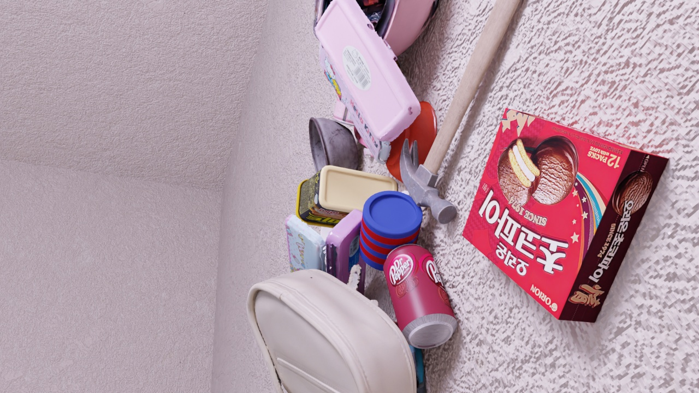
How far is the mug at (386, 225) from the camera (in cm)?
66.0
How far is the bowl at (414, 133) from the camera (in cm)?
71.4
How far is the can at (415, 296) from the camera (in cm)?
58.4
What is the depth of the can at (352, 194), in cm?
77.0
